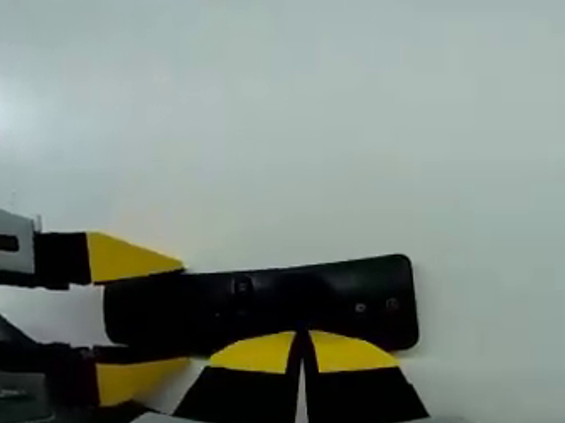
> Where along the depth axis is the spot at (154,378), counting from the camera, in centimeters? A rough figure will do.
14 centimeters.
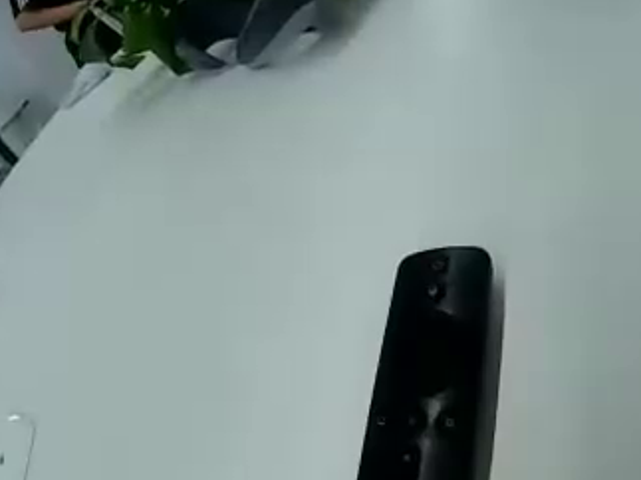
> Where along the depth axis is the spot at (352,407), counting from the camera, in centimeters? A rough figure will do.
14 centimeters.
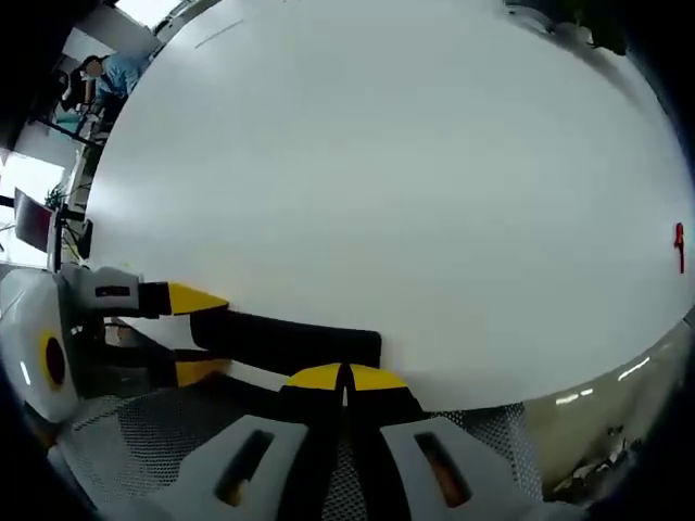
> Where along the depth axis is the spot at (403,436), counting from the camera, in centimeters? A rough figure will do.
5 centimeters.
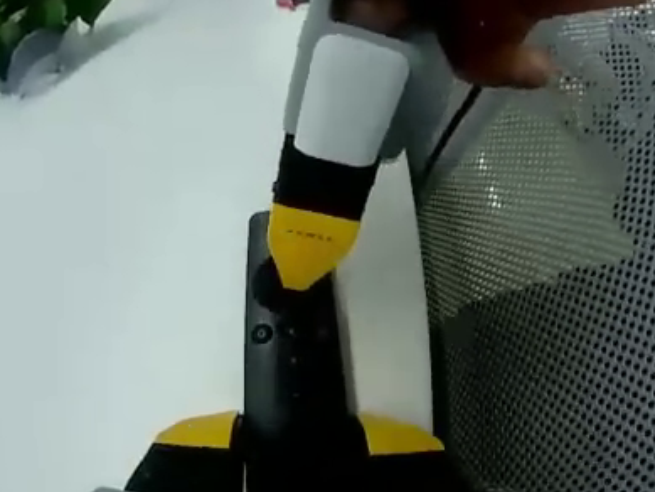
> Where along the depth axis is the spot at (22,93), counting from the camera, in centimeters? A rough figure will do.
34 centimeters.
